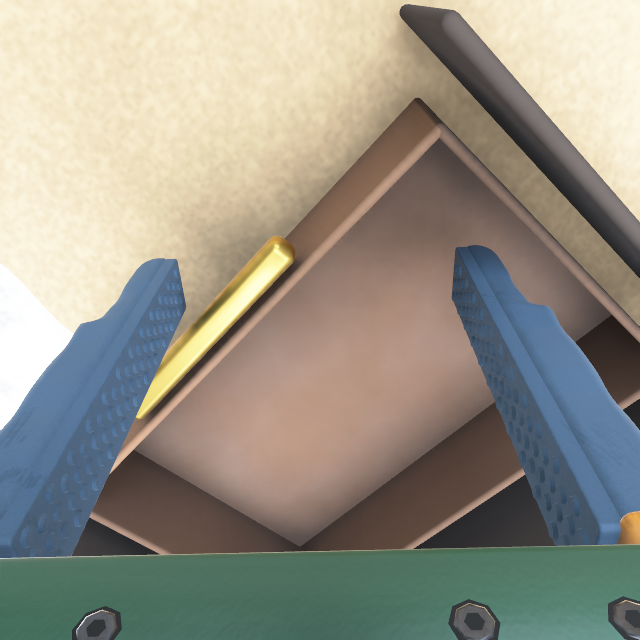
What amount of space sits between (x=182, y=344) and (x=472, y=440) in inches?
4.77

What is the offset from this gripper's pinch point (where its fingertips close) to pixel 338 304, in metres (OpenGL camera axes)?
(0.008, -0.007, -0.033)

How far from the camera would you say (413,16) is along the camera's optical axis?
0.134m

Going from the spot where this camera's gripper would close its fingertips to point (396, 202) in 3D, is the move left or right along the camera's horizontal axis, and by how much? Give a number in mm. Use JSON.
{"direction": "right", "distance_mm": 26}

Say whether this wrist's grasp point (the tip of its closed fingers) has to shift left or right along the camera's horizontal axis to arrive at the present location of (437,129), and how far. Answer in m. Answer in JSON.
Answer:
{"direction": "right", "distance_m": 0.029}

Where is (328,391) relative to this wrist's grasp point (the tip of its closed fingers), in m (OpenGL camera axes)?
(0.004, -0.041, -0.053)

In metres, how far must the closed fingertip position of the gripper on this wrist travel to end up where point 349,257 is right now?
0.028

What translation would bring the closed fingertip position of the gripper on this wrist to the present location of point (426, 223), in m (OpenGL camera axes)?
(0.036, 0.019, -0.018)

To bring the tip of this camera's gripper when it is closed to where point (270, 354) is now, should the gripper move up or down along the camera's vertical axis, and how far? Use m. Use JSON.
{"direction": "down", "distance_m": 0.026}

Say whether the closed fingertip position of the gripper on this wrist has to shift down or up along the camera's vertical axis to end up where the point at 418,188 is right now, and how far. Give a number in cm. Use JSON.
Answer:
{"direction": "up", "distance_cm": 3.0}

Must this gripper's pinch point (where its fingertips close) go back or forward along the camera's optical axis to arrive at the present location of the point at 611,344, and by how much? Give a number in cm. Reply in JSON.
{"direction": "forward", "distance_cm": 2.7}

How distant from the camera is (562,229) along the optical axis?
0.191 m

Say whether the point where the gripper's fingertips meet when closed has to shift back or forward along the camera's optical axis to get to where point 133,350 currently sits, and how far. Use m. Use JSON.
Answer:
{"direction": "back", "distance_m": 0.042}

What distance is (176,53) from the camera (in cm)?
16.6

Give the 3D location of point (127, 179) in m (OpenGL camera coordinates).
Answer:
(-0.064, 0.047, -0.185)

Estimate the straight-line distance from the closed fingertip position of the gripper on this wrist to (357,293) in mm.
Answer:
34

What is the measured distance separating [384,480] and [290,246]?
0.134 meters

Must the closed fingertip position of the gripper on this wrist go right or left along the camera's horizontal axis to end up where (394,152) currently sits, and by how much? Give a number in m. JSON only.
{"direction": "right", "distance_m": 0.021}

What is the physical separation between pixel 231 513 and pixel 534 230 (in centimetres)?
18.0

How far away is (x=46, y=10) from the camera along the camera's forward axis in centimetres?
16.1
